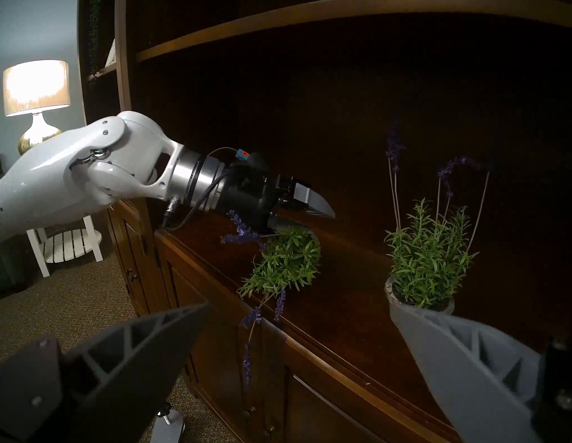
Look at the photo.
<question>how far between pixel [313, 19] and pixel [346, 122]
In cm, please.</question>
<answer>32.9cm.</answer>
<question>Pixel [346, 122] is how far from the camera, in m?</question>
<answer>0.551m.</answer>
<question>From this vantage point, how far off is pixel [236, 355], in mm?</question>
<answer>541mm.</answer>
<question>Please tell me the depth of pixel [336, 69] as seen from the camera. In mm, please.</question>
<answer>529mm.</answer>
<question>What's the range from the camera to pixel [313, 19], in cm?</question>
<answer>23.7cm.</answer>
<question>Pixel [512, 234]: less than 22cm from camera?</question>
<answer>No.</answer>
